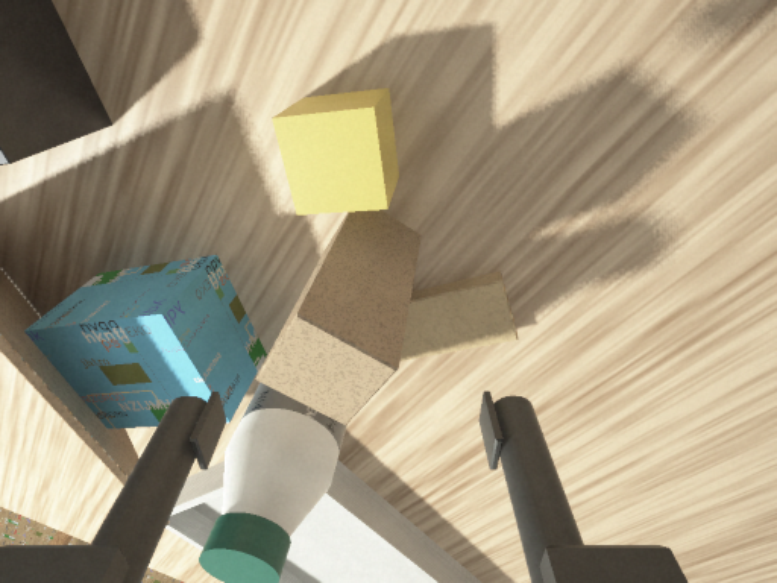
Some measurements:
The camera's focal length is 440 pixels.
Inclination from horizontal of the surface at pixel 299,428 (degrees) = 90 degrees
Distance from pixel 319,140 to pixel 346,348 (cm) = 7.9cm
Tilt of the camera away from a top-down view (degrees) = 35 degrees
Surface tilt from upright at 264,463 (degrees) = 22 degrees
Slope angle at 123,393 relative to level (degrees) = 0 degrees
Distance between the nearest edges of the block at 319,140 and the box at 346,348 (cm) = 0.8cm
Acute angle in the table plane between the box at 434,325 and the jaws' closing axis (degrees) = 21 degrees
